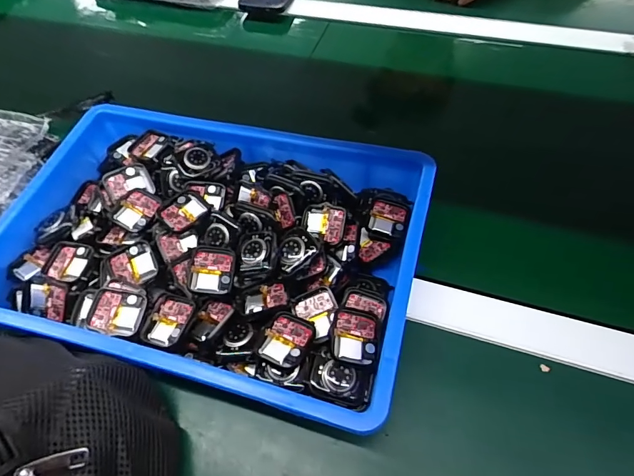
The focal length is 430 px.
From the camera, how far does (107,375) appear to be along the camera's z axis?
0.996 ft

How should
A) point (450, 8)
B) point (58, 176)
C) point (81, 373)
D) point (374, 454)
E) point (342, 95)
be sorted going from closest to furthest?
1. point (81, 373)
2. point (374, 454)
3. point (58, 176)
4. point (450, 8)
5. point (342, 95)

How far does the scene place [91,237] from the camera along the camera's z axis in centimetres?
39.5

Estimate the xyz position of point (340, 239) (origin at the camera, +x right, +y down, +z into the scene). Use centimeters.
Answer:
(2.1, 0.2, 37.9)

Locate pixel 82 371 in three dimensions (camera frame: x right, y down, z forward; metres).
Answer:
(-0.160, 0.091, 0.293)

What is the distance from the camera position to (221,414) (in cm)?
34.6

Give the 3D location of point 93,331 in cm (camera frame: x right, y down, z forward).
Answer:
(-17.5, 7.3, 33.6)

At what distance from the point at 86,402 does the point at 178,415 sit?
82 mm

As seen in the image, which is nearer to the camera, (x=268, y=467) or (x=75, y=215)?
(x=268, y=467)

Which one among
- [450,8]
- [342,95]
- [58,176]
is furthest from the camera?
[342,95]

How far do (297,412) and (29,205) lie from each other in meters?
0.329

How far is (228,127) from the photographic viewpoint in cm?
45.9

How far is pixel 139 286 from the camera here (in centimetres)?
36.9

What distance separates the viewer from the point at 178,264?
0.368 metres

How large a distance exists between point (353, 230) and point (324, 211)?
33 mm

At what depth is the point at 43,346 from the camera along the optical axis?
0.327m

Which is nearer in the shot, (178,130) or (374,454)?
(374,454)

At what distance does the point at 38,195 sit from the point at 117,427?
0.256m

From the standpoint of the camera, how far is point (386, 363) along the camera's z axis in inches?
11.42

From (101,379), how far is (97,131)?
29.0 centimetres

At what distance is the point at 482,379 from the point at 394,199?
0.174 meters

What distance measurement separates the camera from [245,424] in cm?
34.0
